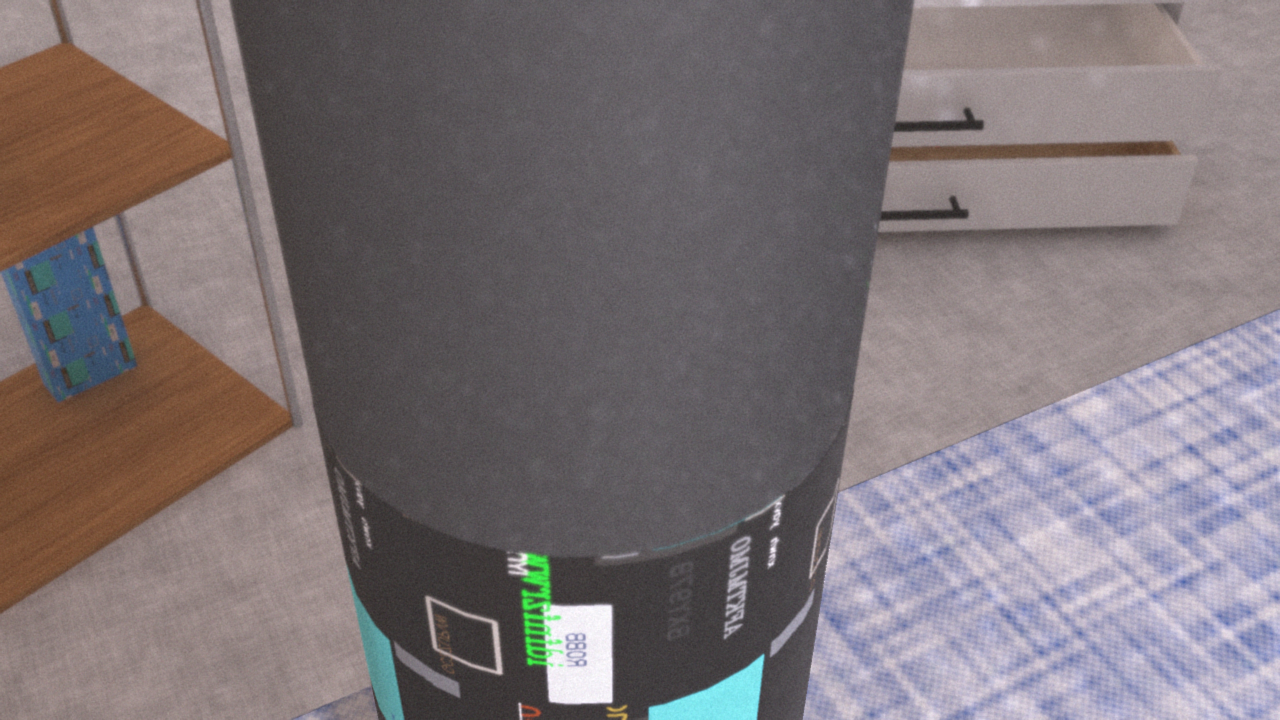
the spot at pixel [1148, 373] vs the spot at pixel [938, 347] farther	the spot at pixel [938, 347]
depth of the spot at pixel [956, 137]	150.1 centimetres
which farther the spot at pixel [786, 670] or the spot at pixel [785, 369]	the spot at pixel [786, 670]
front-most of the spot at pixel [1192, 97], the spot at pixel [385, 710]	the spot at pixel [385, 710]
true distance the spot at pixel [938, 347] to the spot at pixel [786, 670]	124.6 centimetres
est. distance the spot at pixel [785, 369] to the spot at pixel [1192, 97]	145.5 centimetres
